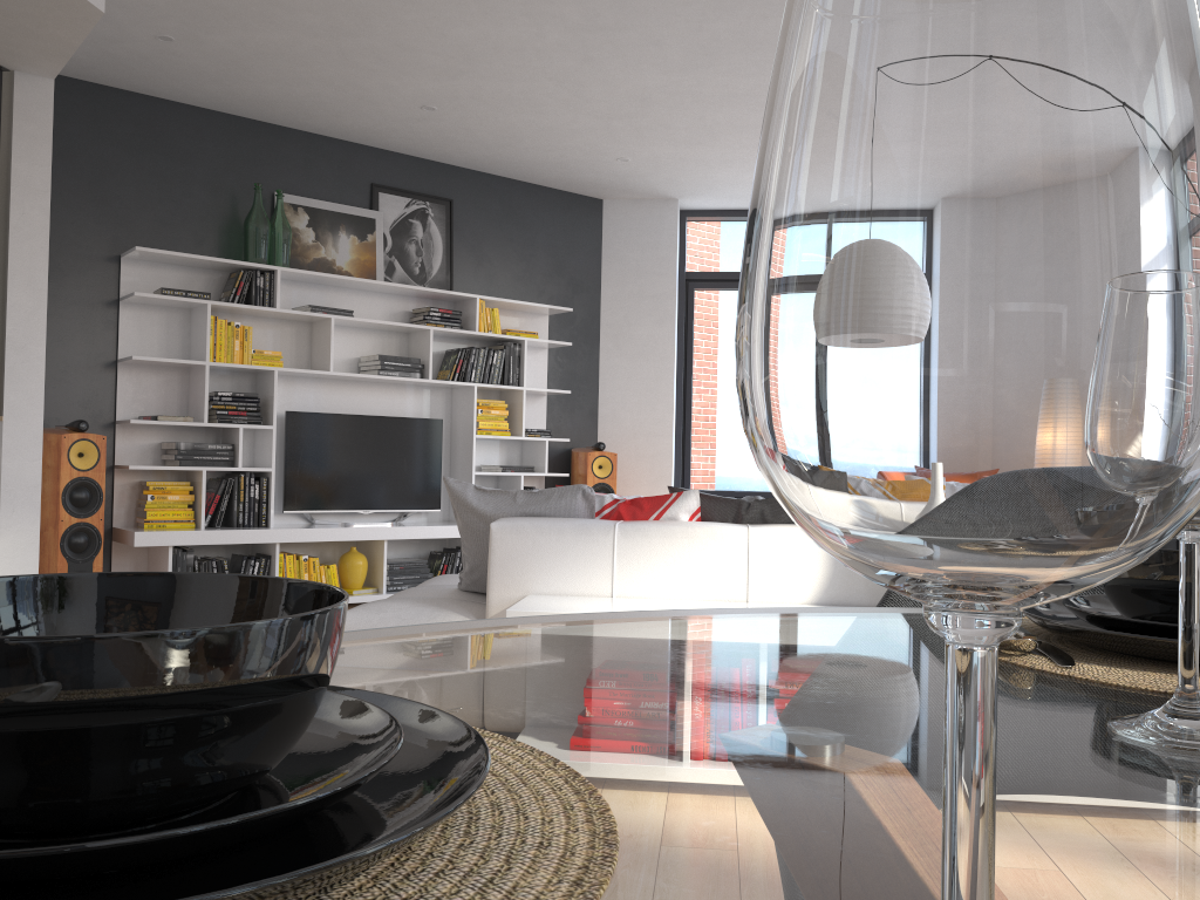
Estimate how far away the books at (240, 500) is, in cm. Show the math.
Opposite edges: (241, 472), (239, 527)
Real size ≈ 32.9 cm
Apparent size = sqrt((241 - 239)^2 + (527 - 472)^2) = 55 px
Focal length ≈ 1040 px
Distance = focal length * real size / apparent size = 1040 * 32.9 / 55 = 622.1 cm
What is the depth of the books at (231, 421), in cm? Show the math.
Opposite edges: (208, 420), (262, 421)
Real size ≈ 31.9 cm
Apparent size = sqrt((262 - 208)^2 + (421 - 420)^2) = 54 px
Distance = focal length * real size / apparent size = 1040 * 31.9 / 54 = 614.4 cm
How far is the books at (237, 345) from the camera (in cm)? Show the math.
Opposite edges: (238, 323), (237, 363)
Real size ≈ 23.9 cm
Apparent size = sqrt((238 - 237)^2 + (363 - 323)^2) = 40 px
Distance = focal length * real size / apparent size = 1040 * 23.9 / 40 = 621.4 cm
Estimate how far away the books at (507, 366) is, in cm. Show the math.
Opposite edges: (505, 342), (505, 384)
Real size ≈ 30.2 cm
Apparent size = 384 - 342 = 42 px
Distance = focal length * real size / apparent size = 1040 * 30.2 / 42 = 747.8 cm
